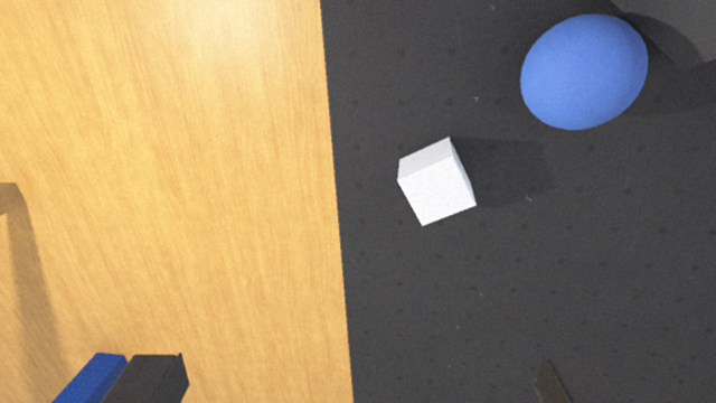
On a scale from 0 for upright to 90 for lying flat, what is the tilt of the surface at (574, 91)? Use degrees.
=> 67
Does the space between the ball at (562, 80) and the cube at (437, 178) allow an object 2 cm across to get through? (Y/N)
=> Y
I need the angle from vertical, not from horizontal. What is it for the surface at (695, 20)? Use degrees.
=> 42
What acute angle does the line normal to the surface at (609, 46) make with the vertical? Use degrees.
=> 36
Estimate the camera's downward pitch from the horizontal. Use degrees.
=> 60
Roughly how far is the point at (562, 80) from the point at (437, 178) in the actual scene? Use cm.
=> 8
